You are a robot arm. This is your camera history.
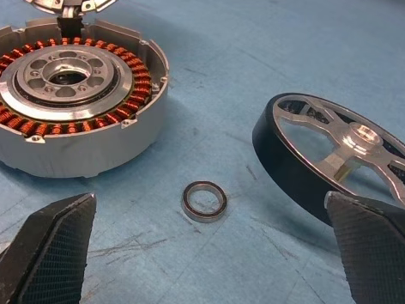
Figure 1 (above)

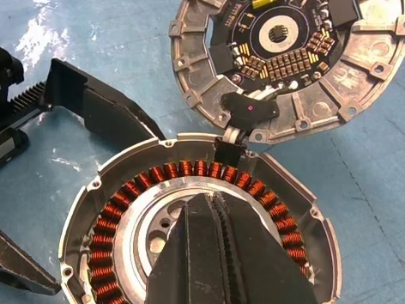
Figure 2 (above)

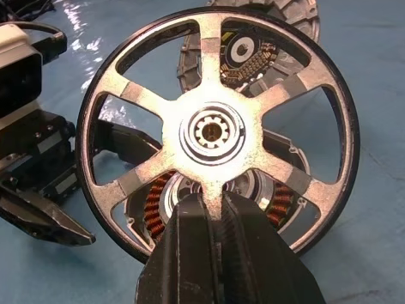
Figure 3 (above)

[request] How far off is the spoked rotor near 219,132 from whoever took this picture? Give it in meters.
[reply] Roughly 0.102m.
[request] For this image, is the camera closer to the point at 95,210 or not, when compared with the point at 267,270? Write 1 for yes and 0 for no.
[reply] 0
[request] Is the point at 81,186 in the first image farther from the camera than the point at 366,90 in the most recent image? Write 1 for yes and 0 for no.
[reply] 0
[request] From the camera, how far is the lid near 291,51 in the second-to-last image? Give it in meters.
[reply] Roughly 0.132m.
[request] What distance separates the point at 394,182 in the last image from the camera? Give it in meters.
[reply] Roughly 0.180m.
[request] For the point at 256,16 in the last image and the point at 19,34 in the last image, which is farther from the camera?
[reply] The point at 19,34 in the last image.
